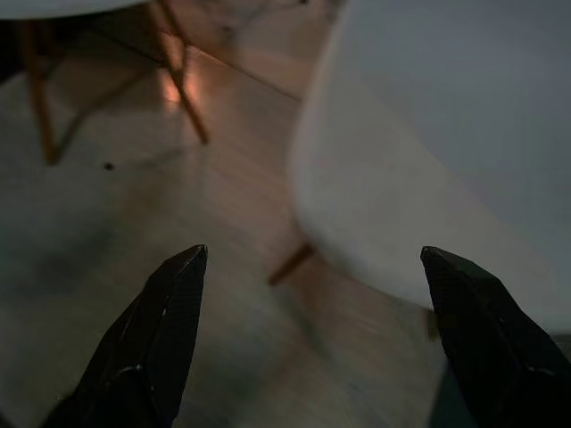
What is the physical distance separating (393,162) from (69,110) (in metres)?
0.885

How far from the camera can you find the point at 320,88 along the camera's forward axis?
0.471 meters

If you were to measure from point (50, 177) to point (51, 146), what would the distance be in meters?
0.083

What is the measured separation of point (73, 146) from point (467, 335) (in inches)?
40.27

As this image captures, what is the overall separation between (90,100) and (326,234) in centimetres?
85.5

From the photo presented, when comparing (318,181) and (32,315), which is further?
(32,315)

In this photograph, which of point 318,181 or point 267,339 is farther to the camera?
point 267,339

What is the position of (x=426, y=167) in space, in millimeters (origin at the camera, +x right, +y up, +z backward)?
(183, 51, -462)

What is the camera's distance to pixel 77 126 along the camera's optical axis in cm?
93.3

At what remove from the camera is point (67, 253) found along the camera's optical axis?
824 millimetres

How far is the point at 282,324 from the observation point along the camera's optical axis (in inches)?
32.32

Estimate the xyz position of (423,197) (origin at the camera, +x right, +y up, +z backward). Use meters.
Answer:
(0.172, 0.012, -0.443)

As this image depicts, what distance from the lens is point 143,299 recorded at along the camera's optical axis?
80 mm

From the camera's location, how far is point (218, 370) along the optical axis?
0.789 m

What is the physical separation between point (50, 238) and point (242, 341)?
1.646 ft

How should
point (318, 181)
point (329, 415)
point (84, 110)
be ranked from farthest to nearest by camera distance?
point (84, 110) > point (329, 415) > point (318, 181)

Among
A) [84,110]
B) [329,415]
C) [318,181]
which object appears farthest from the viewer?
[84,110]

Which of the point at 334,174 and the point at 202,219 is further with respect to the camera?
the point at 202,219

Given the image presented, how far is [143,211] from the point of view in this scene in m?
0.862

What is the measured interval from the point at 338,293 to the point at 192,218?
39.2 cm

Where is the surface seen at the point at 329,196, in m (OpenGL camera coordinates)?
(0.054, 0.012, -0.427)

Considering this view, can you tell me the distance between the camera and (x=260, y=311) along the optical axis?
824 millimetres

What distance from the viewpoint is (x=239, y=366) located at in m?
0.793
